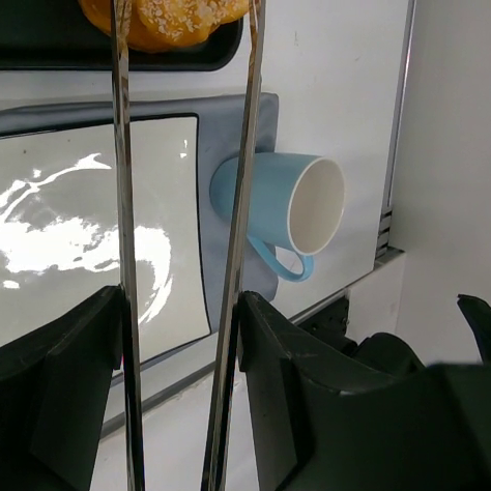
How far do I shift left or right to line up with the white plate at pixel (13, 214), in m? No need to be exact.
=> Left by 0.11m
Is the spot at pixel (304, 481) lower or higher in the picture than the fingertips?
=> Lower
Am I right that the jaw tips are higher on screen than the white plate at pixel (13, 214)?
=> No
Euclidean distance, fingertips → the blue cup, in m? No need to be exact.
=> Approx. 0.27m
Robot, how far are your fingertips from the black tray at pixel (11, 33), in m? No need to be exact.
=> Approx. 0.21m
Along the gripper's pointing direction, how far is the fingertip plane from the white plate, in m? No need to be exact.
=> Approx. 0.11m
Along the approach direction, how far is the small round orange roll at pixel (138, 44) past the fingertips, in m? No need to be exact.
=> Approx. 0.21m
